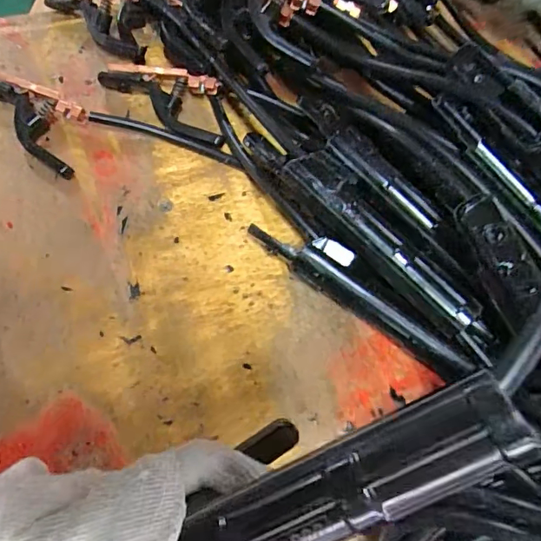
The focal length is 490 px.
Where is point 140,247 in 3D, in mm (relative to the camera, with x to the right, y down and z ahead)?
(-97, -17, 354)

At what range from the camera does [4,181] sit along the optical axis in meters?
0.357

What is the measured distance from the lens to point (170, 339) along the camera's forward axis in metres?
0.333

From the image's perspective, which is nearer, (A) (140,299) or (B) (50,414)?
(B) (50,414)

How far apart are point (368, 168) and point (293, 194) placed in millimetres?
57

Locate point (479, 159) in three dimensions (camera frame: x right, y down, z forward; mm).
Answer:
(134, -72, 320)

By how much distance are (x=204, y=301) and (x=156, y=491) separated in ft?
0.634

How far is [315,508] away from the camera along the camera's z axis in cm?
16.5

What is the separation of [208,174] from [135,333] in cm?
13.8

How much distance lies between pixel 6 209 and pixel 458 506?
0.338m

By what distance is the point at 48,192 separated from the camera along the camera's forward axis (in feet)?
1.172

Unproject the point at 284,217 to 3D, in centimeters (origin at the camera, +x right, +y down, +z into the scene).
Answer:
(1.0, -4.2, 38.0)

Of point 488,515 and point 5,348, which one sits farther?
point 5,348

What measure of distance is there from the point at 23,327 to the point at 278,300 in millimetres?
177

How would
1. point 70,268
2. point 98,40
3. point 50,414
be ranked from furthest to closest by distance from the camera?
point 98,40 > point 70,268 > point 50,414

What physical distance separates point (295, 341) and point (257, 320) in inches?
1.18

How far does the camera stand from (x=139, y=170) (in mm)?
377

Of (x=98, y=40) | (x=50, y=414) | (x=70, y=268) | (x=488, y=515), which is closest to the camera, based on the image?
(x=488, y=515)

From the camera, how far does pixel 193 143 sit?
0.387 metres

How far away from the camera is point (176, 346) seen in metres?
0.332

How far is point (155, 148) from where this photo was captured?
0.385m

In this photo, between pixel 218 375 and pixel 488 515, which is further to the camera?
pixel 218 375

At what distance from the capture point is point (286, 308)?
35.4 cm
